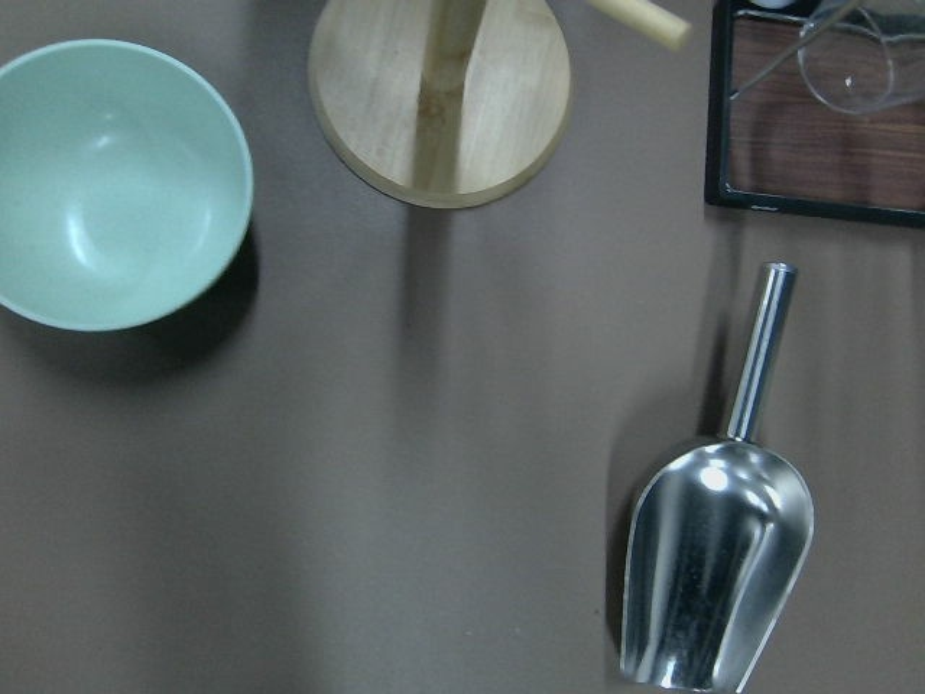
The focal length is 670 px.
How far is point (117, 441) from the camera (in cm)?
34.5
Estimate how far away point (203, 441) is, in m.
0.35
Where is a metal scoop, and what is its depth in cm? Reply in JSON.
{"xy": [720, 531], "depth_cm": 35.5}
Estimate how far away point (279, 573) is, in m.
0.35
